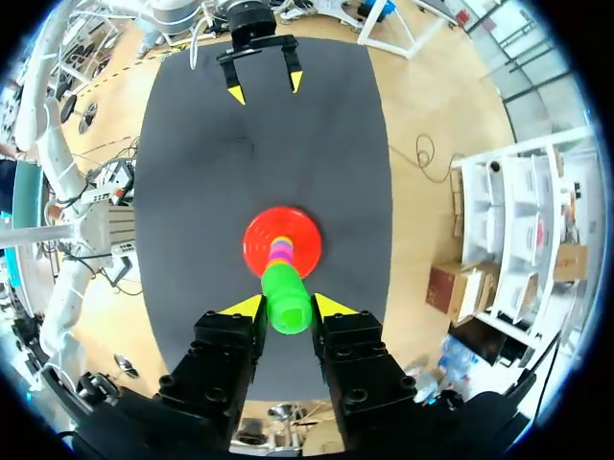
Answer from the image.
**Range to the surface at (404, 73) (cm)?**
116.8 cm.

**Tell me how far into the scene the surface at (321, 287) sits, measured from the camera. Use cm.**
46.2 cm.

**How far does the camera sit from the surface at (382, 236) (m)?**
0.460 m.

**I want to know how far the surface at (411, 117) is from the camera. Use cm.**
119.1 cm.

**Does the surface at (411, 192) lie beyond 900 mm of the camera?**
Yes.

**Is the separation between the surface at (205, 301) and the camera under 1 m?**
Yes.

